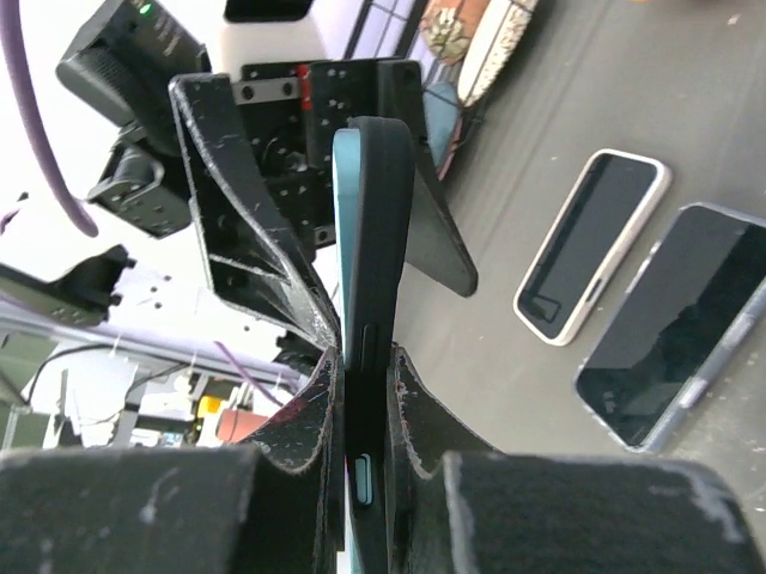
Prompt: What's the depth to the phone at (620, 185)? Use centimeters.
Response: I'd estimate 34 cm.

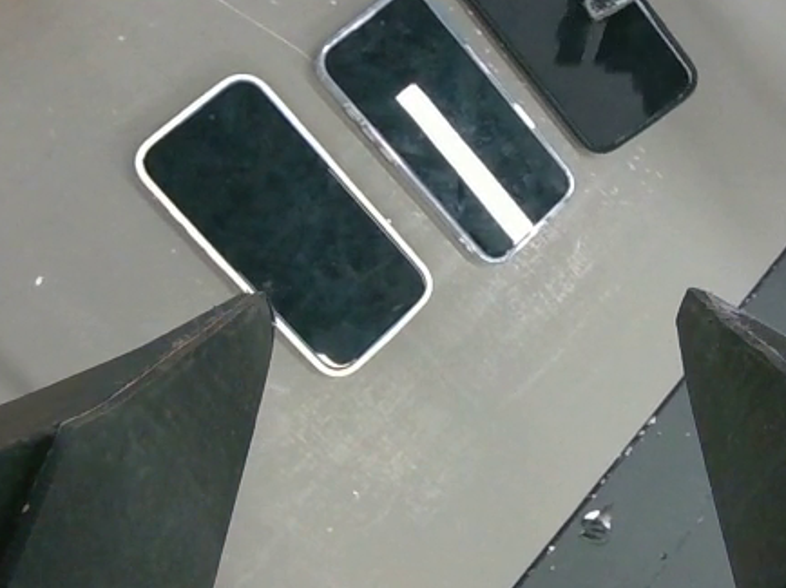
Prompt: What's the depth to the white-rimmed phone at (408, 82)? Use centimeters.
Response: I'd estimate 38 cm.

